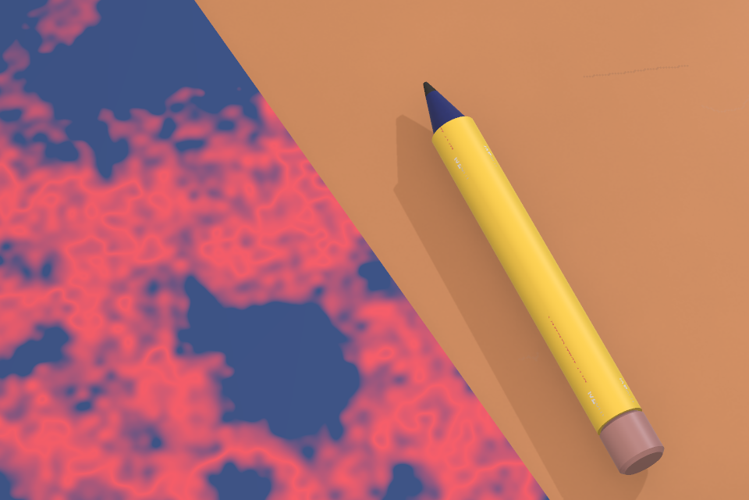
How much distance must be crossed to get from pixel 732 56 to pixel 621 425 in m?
0.118

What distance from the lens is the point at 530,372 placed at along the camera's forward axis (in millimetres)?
486

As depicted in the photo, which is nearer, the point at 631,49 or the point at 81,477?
the point at 81,477

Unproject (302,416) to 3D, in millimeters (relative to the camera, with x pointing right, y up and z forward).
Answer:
(-18, -41, 480)

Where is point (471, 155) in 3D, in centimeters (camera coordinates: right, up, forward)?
(2.5, 2.4, 50.1)

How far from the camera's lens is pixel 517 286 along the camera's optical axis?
488 mm

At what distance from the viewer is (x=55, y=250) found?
502mm

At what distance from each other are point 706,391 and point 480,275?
0.209 ft

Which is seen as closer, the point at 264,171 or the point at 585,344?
the point at 585,344

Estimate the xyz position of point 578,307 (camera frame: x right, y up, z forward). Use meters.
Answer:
(0.050, -0.014, 0.482)

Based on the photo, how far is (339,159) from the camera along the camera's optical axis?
0.515m

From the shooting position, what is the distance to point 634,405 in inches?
18.50

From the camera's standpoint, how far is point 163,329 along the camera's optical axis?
0.491m

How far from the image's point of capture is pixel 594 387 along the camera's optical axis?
0.471 metres

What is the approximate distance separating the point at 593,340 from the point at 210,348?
9.5 cm

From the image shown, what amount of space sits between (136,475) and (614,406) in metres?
0.116

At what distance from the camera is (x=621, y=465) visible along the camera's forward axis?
46.5cm

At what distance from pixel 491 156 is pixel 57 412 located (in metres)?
0.127

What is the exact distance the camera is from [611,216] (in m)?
0.506
